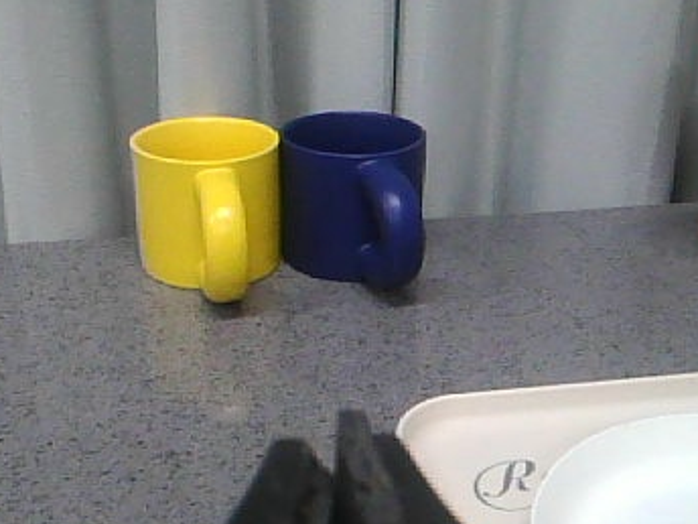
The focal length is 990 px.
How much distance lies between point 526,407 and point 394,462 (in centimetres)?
37.0

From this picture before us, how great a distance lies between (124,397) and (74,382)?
0.031 m

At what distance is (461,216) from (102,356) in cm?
28.5

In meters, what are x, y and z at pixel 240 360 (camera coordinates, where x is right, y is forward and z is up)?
(-0.056, 0.515, -0.051)

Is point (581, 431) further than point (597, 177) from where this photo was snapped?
No

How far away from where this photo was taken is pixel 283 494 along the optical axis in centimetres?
10.3

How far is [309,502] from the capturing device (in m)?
0.100

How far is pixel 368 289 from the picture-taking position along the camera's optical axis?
1.940 feet

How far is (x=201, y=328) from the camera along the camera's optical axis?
0.546 meters

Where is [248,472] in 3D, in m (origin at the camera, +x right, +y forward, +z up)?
(-0.043, 0.428, -0.091)

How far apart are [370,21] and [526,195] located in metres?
0.174

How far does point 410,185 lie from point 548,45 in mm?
174

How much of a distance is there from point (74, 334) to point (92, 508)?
0.505ft

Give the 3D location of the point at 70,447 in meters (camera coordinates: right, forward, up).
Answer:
(-0.125, 0.443, -0.083)

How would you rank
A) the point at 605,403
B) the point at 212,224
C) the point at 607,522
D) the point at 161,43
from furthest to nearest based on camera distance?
the point at 161,43 → the point at 212,224 → the point at 605,403 → the point at 607,522

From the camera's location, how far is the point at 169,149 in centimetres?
61.5

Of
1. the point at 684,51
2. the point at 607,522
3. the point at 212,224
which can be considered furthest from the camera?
the point at 684,51

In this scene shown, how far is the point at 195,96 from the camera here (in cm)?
62.8

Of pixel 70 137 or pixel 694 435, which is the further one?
pixel 70 137

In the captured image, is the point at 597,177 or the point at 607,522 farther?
the point at 597,177

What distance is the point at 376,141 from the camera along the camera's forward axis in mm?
634

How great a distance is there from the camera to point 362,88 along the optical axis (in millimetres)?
644

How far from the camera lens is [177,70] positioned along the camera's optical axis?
24.46 inches
